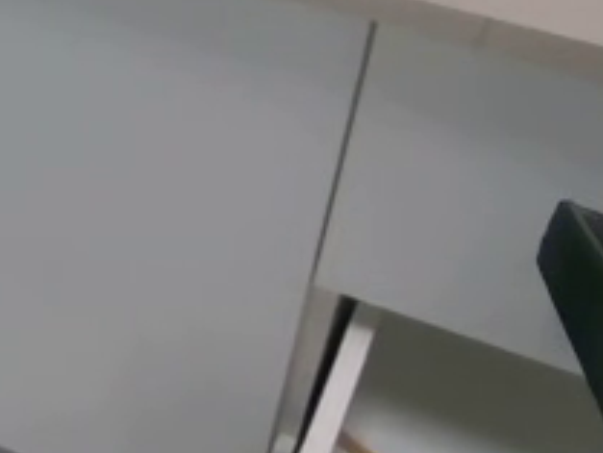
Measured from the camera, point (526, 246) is 52 cm away.
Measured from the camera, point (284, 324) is 62 cm away.
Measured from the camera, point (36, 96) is 55 cm away.
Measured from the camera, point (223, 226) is 57 cm away.
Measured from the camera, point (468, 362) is 80 cm away.
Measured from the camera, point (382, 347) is 80 cm away.
